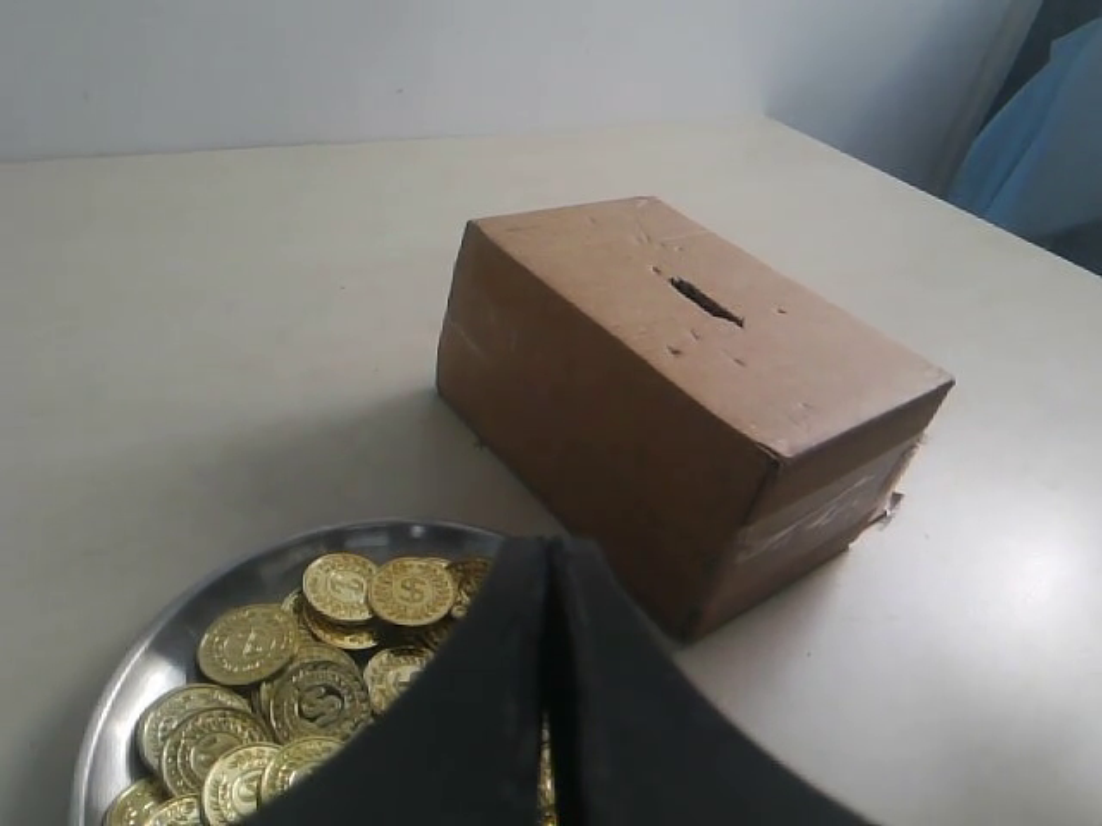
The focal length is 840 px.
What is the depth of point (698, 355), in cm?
35.2
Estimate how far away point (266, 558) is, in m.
0.34
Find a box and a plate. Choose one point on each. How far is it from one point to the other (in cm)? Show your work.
Box: pixel (672, 394), depth ≈ 33.1 cm
Plate: pixel (174, 627), depth ≈ 31.3 cm
Gap in the image plane ≈ 20.3 cm
Depth gap = 33.1 − 31.3 = 1.8 cm
Distance = √(gap in the image plane² + depth gap²) = √(20.3² + 1.8²) = 20.4 cm
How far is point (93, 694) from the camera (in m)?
0.30
